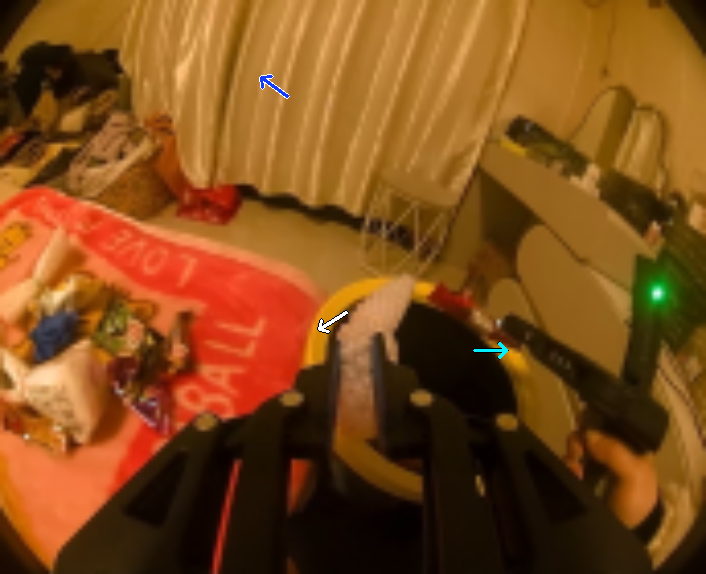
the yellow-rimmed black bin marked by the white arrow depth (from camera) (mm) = 254
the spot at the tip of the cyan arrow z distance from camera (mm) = 318
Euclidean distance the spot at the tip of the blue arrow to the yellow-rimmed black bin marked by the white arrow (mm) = 1323
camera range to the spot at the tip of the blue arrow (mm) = 989
